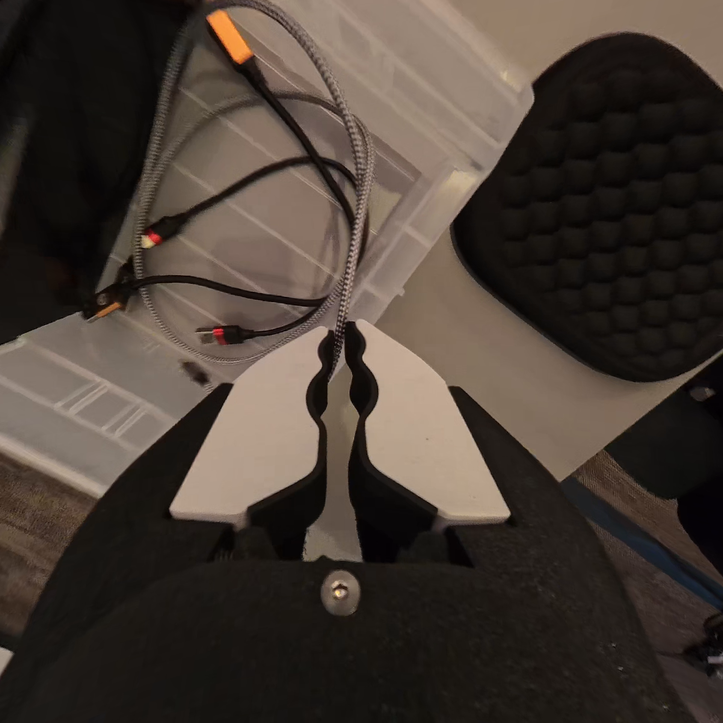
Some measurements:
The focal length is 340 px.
> Has the surface at 404,428 got more than 3 centimeters of space between it and the camera? Format: JSON
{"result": true}
> Depth check: is the surface at 636,130 in front of the surface at 614,473 from the camera's point of view? Format: JSON
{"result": true}
> Along the camera's depth axis, how much farther is the surface at 5,550 than the surface at 251,404 in centimetres? Format: JSON
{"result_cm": 131.3}
> Tell me how far it is between the surface at 147,415 and the surface at 5,550. (in centimetres) Format: JSON
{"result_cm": 198.3}
> What's the depth of the surface at 147,415 in this frame in centimetres? Format: JSON
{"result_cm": 19.2}
> What's the distance to the surface at 595,273 from the camera position in centimetres? Format: JSON
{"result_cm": 19.5}
